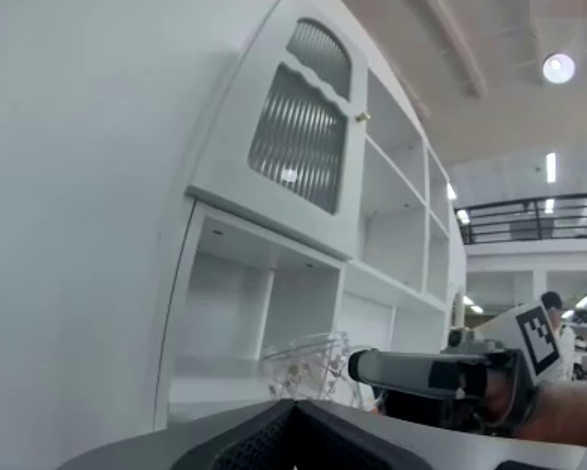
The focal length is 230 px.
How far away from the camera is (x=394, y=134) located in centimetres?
85.0

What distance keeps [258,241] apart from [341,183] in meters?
0.19

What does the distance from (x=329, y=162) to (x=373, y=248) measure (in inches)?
19.92

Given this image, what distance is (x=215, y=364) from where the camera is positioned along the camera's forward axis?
1.288 ft

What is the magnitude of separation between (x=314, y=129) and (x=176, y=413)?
495 millimetres

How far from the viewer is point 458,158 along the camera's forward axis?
3534 millimetres

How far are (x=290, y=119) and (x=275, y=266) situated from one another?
291 millimetres

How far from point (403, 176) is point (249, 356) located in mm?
656

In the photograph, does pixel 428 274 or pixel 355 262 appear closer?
pixel 355 262

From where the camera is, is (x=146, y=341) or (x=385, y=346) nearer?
(x=146, y=341)

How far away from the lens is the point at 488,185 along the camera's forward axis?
3493 mm

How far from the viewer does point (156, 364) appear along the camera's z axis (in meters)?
0.20

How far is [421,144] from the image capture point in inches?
33.09

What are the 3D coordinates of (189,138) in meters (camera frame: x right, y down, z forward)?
(-0.137, -0.135, 0.294)

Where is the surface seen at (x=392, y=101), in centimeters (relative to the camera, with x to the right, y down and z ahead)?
(32.9, -46.7, 72.6)

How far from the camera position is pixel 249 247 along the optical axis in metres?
0.38

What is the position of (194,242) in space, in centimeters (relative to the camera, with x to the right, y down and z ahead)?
(-11.8, 0.6, 26.1)

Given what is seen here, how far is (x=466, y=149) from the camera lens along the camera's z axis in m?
3.34

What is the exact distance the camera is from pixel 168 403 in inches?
7.73

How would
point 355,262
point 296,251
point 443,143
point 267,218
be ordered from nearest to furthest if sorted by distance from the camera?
point 267,218 → point 296,251 → point 355,262 → point 443,143

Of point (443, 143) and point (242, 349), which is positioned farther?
point (443, 143)

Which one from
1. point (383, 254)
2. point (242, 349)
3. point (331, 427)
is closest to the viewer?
point (331, 427)
